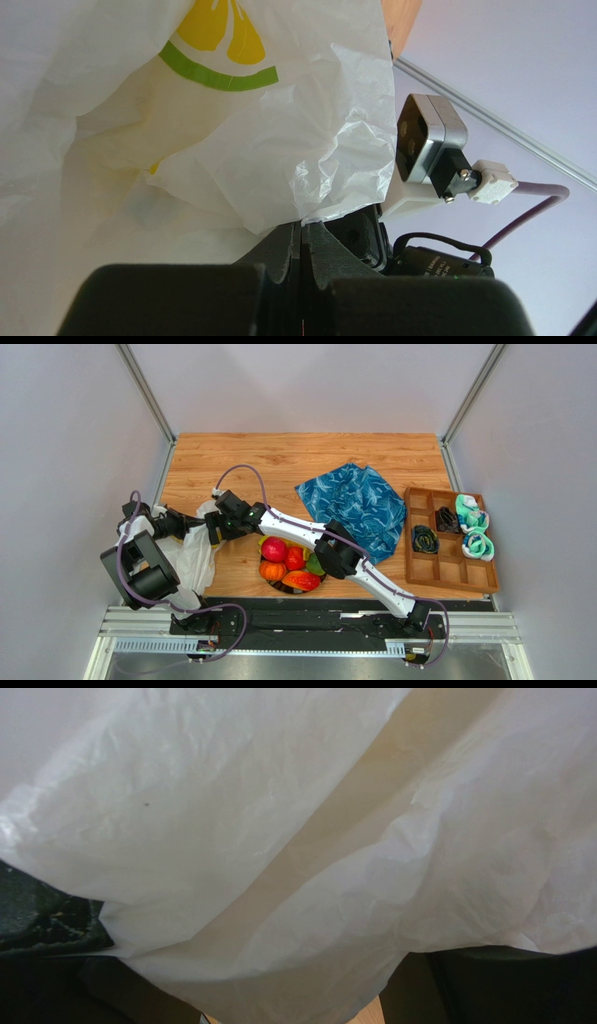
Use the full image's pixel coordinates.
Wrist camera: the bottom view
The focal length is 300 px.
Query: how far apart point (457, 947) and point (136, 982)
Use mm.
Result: 74 mm
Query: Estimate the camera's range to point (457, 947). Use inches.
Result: 3 in
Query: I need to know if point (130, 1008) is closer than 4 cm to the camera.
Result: no
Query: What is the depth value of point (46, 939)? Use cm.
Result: 6 cm
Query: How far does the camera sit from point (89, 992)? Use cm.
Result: 5 cm
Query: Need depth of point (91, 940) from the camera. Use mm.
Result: 63 mm
